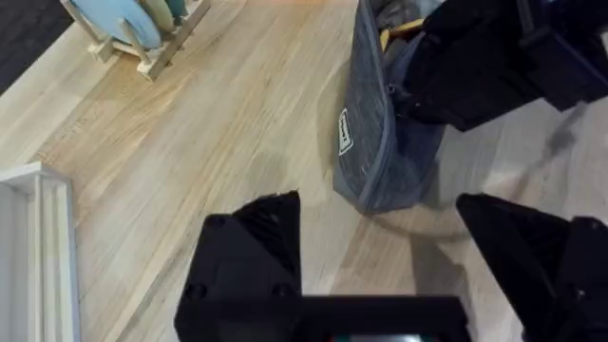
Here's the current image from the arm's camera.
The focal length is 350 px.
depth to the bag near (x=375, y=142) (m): 0.257
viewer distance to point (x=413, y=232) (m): 0.300
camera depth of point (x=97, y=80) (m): 0.381
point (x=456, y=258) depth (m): 0.289
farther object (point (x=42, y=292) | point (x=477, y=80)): point (x=42, y=292)
